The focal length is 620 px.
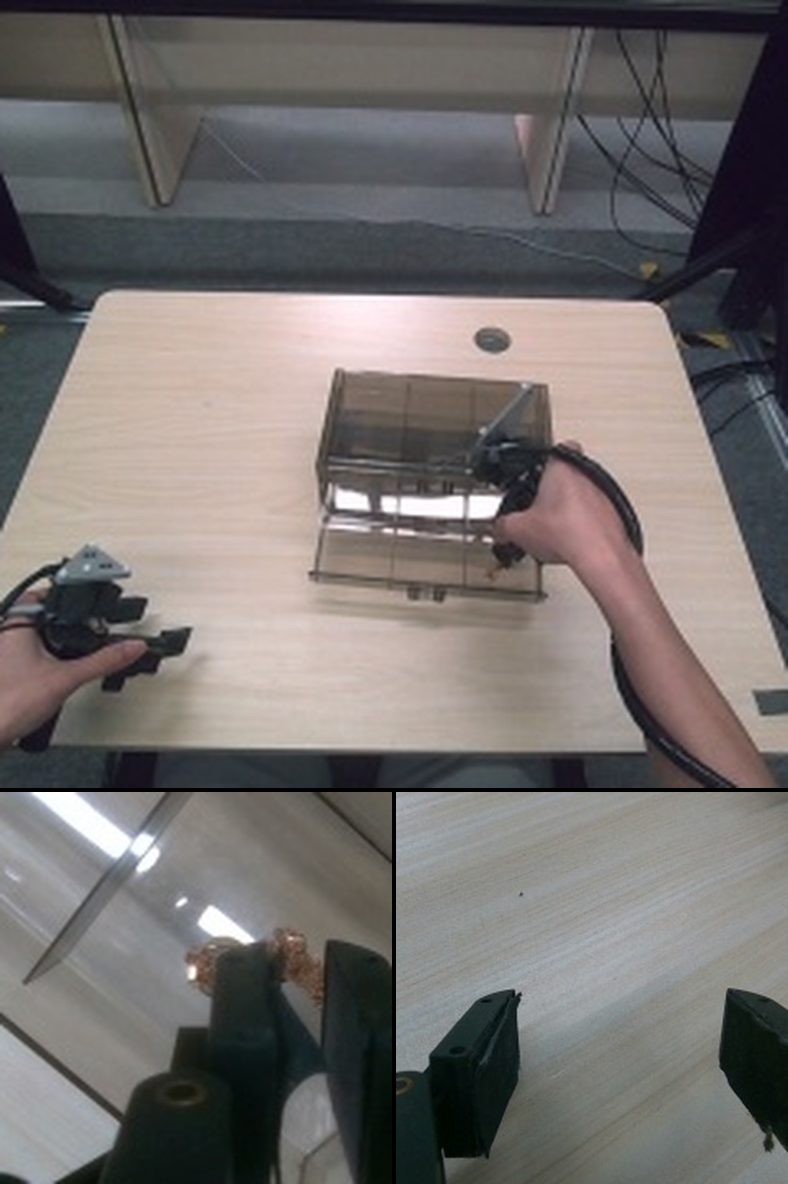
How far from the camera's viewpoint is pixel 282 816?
149 mm

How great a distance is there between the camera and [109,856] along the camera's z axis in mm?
158

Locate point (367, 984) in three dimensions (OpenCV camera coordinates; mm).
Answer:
(25, -1, 88)

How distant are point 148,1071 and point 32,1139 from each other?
0.04m

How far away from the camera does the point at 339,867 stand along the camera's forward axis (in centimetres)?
15.1

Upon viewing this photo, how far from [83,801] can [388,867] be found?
0.08m

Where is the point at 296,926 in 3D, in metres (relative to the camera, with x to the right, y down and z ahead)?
(0.026, -0.016, 0.157)

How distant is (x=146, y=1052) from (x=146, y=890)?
0.146 ft

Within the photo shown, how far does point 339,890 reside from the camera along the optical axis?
153 mm

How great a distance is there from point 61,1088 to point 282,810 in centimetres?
9.8

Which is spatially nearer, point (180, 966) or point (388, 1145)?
point (388, 1145)

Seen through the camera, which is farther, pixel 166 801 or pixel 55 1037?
pixel 55 1037

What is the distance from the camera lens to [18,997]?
0.17 m

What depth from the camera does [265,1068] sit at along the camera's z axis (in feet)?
0.25

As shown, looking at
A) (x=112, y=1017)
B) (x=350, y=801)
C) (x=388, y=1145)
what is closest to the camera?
(x=388, y=1145)

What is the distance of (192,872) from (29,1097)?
7.9cm

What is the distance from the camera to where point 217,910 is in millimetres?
159

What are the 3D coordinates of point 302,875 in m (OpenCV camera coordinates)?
(0.027, -0.028, 0.153)

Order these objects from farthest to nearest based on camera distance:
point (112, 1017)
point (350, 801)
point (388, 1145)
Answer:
point (112, 1017), point (350, 801), point (388, 1145)

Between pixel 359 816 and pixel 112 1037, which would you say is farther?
pixel 112 1037

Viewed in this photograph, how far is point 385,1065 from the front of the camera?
0.240 feet

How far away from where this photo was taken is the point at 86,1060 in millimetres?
175

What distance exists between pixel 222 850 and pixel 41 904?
1.97 inches
